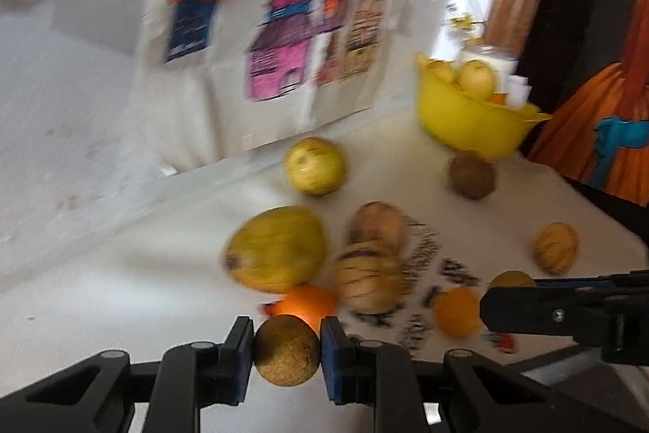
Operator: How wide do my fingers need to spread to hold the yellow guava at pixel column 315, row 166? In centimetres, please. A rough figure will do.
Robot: 6 centimetres
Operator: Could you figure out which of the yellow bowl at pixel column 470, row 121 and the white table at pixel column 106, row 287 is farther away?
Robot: the yellow bowl
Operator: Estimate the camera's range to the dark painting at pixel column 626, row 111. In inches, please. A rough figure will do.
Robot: 30 inches
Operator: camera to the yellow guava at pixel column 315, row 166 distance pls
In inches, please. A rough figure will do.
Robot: 13 inches
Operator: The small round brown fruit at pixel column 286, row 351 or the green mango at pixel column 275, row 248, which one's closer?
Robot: the small round brown fruit
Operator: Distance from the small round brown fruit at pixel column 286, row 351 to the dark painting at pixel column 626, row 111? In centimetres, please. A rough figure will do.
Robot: 115 centimetres
